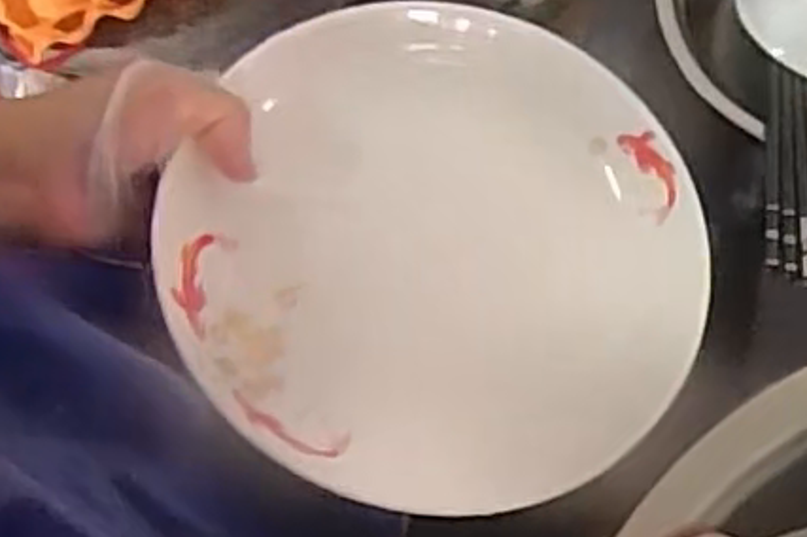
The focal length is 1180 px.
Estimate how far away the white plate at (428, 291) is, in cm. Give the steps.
Opposite edges: (149, 259), (710, 259)
Actual size ≈ 23.8 cm
Apparent size = 710 − 149 = 561 px
Depth = focal length × actual size / apparent size = 1180 × 23.8 / 561 = 50.1 cm
